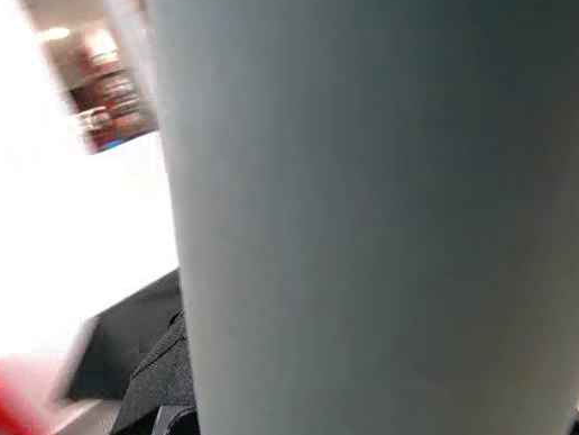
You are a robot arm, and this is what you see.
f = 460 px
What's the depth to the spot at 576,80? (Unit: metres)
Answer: 0.038m
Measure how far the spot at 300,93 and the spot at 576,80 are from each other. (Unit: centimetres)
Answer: 2.3cm
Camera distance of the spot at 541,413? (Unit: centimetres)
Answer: 5.4cm
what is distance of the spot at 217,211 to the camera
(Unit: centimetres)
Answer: 4.9cm
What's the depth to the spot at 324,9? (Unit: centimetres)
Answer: 3.9cm
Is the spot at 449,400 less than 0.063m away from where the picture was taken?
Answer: yes
